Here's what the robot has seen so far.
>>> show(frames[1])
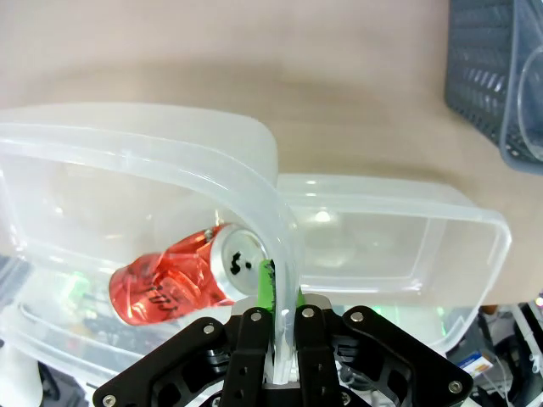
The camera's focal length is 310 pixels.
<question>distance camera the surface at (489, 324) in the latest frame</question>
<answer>1520 millimetres.</answer>
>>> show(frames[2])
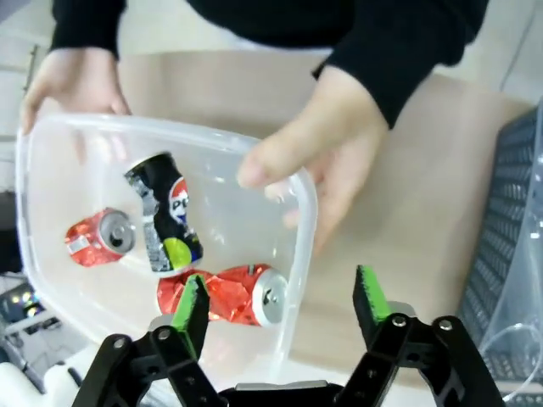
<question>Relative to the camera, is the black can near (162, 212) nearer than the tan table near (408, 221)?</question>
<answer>Yep.</answer>
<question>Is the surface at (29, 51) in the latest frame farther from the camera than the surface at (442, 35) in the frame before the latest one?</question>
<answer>Yep.</answer>
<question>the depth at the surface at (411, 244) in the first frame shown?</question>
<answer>348 millimetres.</answer>
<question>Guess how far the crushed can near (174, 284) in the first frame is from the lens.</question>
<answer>170 millimetres.</answer>
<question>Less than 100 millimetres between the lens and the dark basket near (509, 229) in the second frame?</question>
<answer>Nope.</answer>
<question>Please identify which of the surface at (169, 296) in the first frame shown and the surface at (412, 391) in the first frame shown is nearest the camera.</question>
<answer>The surface at (412, 391) in the first frame shown.</answer>
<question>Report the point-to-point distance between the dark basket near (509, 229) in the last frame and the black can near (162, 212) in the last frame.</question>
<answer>289 millimetres.</answer>
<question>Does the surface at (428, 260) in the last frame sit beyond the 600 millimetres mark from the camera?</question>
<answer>Nope.</answer>
